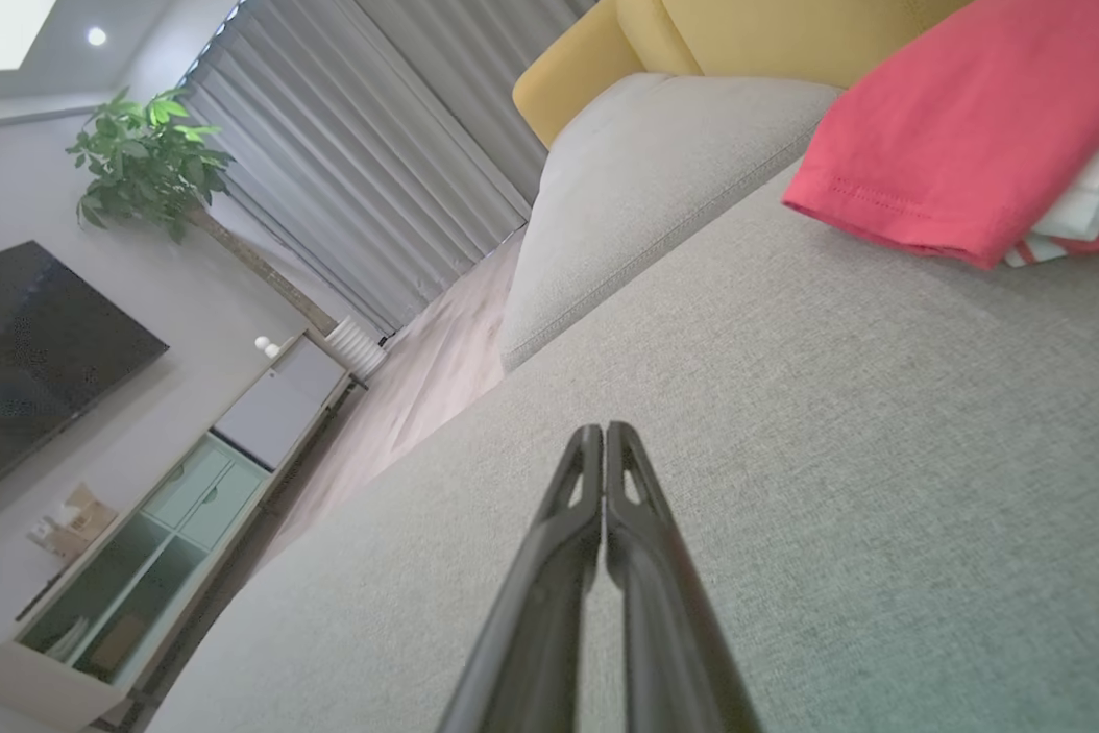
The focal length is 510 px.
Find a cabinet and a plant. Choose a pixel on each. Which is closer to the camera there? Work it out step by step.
Cabinet: pixel (150, 544), depth ≈ 184.9 cm
Plant: pixel (145, 159), depth ≈ 260.8 cm
Depths: 184.9 < 260.8
Closer: cabinet
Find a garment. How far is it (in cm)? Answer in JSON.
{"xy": [985, 127], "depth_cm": 18.5}
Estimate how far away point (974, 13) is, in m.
0.215
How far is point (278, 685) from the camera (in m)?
0.334
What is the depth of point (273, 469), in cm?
234.1
